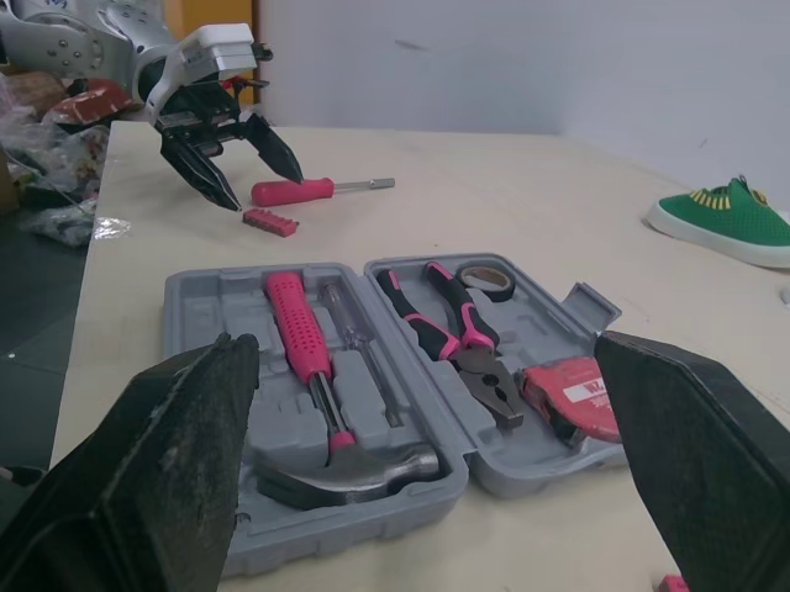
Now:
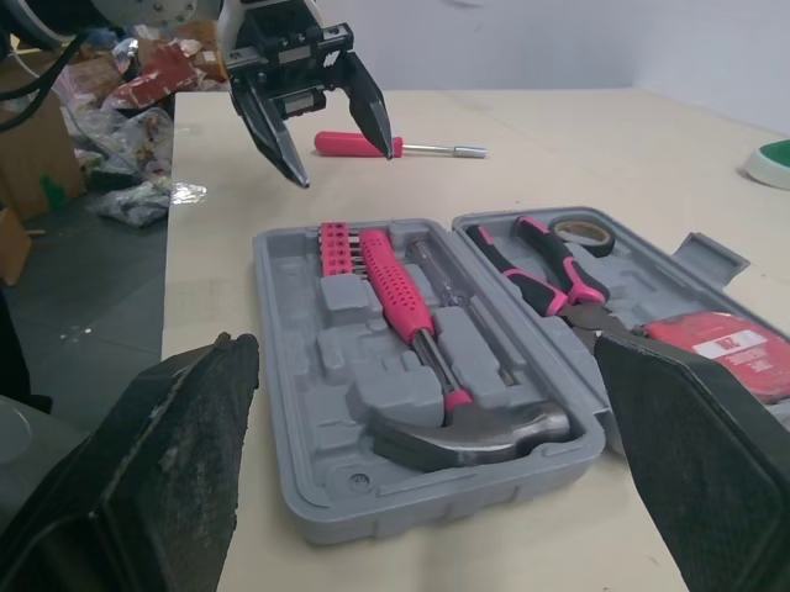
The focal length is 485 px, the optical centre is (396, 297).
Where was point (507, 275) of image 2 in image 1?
[408, 320]
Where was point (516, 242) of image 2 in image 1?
[425, 286]
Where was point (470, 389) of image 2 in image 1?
[354, 430]
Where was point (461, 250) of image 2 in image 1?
[366, 295]
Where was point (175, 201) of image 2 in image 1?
[97, 236]
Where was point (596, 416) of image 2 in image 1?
[465, 456]
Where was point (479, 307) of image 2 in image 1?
[376, 351]
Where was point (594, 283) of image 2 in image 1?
[486, 328]
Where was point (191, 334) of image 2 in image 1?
[96, 373]
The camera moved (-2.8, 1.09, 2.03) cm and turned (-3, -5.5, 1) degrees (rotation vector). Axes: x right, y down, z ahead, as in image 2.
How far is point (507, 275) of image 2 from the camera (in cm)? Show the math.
Match in image 1: (408, 320)
Lens distortion: small
Without the rotation = (408, 320) rotated by (3, 5.5, -1) degrees = (455, 294)
Parallax in x = 455 - 507 = -52 px
Pixels from centre = 455 - 396 = 59 px
Depth = (focal length · move right - pixels from centre · move ahead) / parallax = (485 · (-2.8) - 59 · 2.03) / (-52) = (-1358 - 119.77) / (-52) = -1477.77 / (-52) = 28.4 cm
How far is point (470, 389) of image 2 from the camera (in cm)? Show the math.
Match in image 1: (354, 430)
Lens distortion: small
Without the rotation = (354, 430) rotated by (3, 5.5, -1) degrees = (403, 403)
Parallax in x = 403 - 470 = -67 px
Pixels from centre = 403 - 396 = 7 px
Depth = (focal length · move right - pixels from centre · move ahead) / parallax = (485 · (-2.8) - 7 · 2.03) / (-67) = (-1358 - 14.21) / (-67) = -1372.21 / (-67) = 20.5 cm
